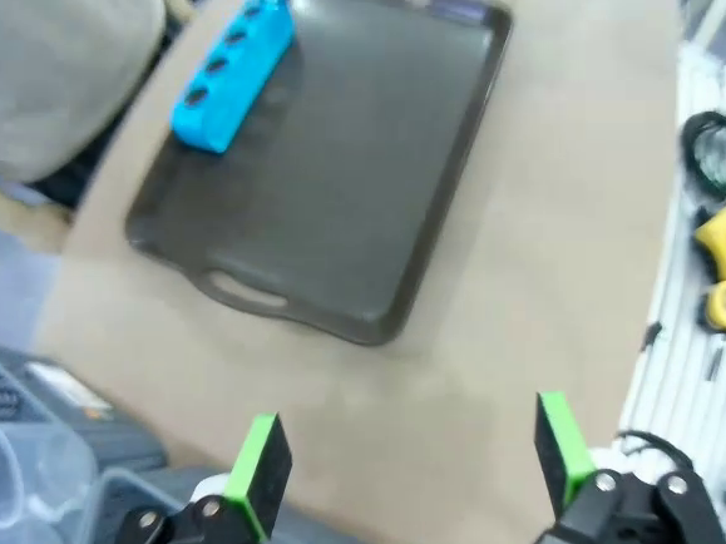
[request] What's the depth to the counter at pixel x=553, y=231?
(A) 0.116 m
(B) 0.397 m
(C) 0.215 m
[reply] B
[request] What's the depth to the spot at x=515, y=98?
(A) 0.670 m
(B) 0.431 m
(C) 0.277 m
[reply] B
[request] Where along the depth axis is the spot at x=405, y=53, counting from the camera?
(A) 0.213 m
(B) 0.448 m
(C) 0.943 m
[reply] B
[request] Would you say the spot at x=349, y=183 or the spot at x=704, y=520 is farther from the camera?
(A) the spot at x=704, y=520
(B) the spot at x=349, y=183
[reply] B
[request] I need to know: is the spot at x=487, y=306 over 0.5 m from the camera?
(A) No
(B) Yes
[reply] A
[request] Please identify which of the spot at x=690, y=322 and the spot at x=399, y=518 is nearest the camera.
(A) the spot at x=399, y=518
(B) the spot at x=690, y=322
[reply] A
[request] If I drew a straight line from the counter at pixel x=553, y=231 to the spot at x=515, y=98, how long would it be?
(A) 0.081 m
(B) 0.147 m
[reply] B
